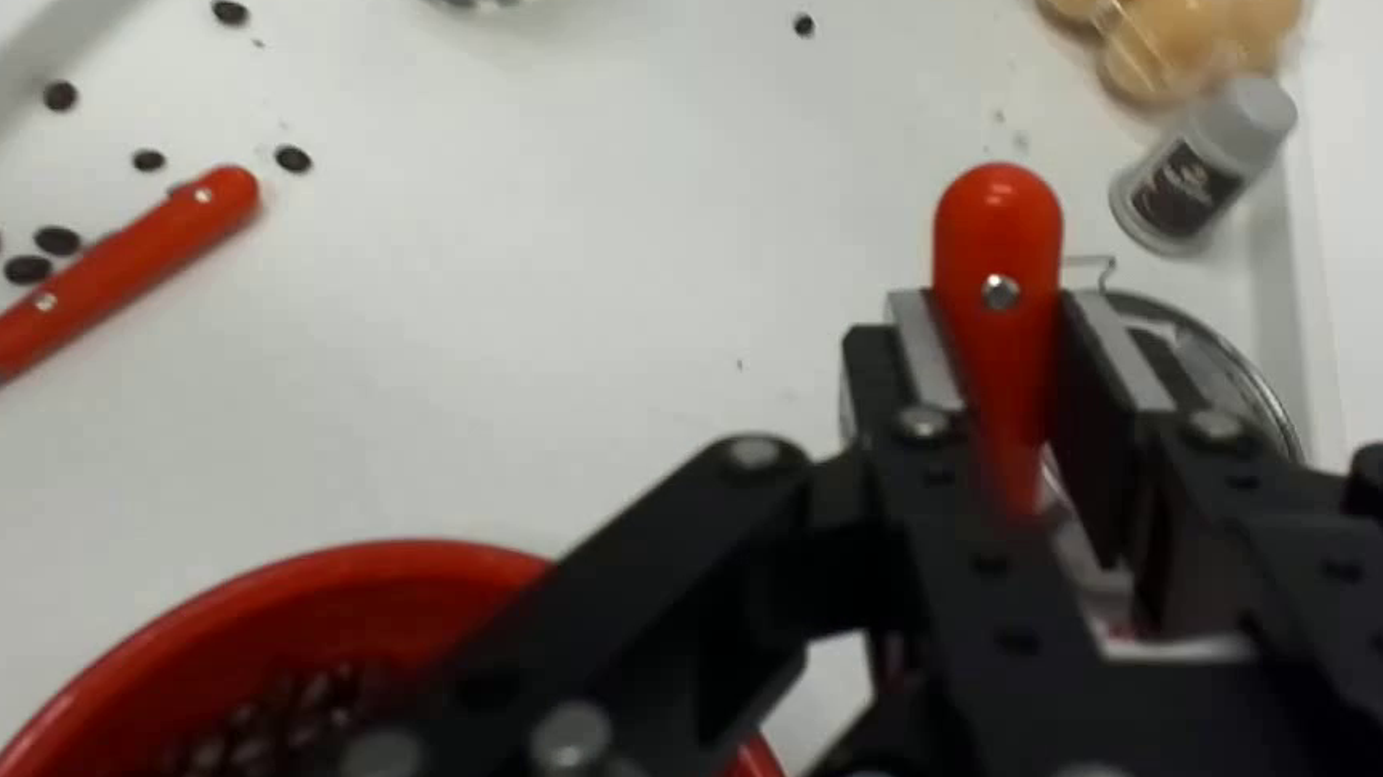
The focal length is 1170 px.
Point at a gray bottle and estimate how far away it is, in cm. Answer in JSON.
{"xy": [1199, 165], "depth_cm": 43.3}
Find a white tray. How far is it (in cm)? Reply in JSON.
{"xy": [649, 87], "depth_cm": 42.8}
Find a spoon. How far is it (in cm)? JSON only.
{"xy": [999, 220], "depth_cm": 16.4}
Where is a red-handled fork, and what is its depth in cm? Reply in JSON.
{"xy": [112, 284], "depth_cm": 30.9}
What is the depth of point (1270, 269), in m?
0.457
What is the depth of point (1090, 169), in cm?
47.7
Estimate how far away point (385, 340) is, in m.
0.336
